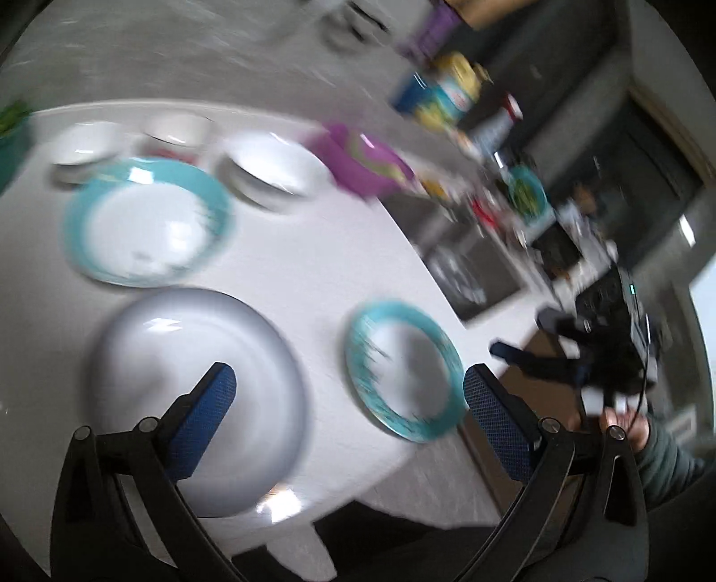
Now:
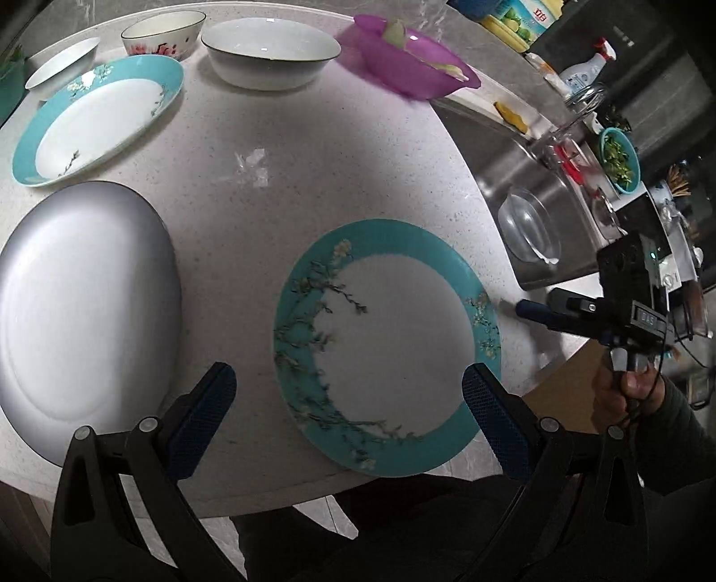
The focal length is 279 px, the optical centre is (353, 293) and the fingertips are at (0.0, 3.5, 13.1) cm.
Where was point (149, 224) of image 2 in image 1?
[257, 321]
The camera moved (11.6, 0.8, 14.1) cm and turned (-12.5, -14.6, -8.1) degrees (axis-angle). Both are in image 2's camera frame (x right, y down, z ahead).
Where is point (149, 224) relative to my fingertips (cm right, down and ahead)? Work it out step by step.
Match in image 1: (257, 321)
Lens distortion: too large to triangulate
Depth by eye ~ 16.2 cm
Right of the camera ~ -15.2 cm
Down from the camera ~ -5.1 cm
Offset = (right, down, depth) - fingertips = (-15.2, -5.1, 16.2) - (0.0, 3.5, 13.1) = (-15.2, -8.6, 3.1) cm
Between the fingers? no
